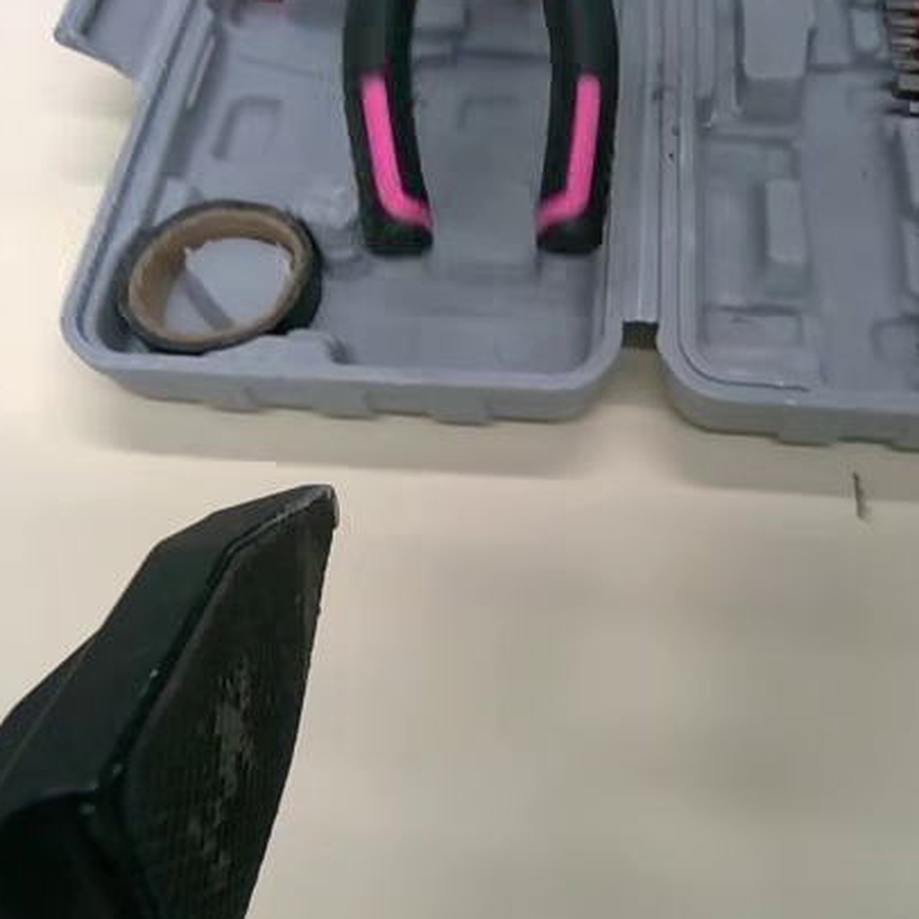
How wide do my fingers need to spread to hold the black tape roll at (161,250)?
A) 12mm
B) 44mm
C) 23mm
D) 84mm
B) 44mm
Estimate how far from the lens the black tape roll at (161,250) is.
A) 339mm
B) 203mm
B) 203mm
